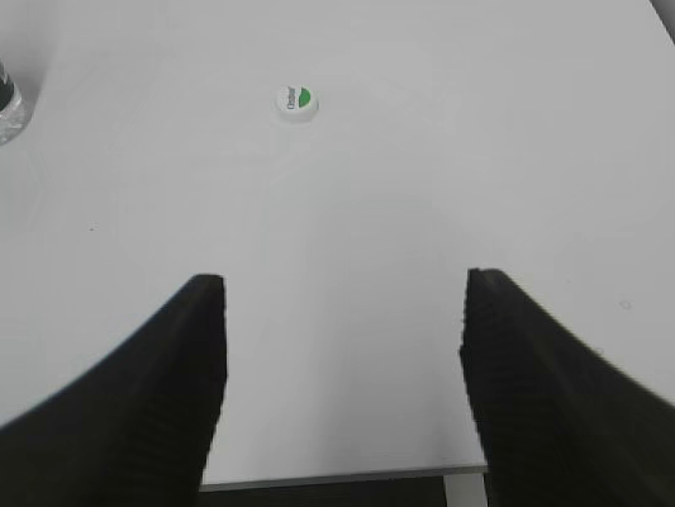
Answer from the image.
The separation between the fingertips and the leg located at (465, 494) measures 25.6 centimeters.
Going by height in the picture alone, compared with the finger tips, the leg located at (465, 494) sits lower.
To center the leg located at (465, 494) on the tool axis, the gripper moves 6.4 centimeters right and 21.0 centimeters down.
